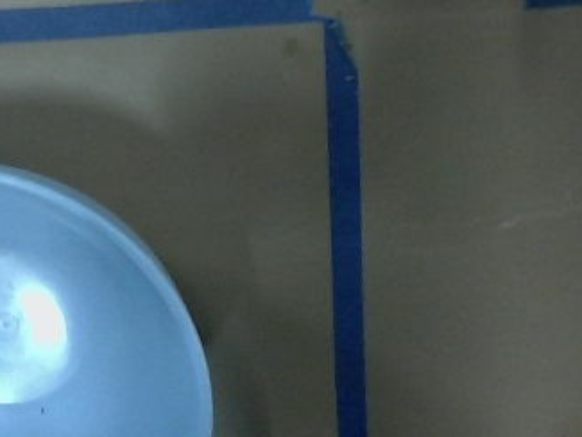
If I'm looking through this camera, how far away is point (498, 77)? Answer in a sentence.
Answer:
It's about 0.246 meters away.
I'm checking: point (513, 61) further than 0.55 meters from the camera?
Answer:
No
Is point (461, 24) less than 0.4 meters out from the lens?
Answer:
Yes
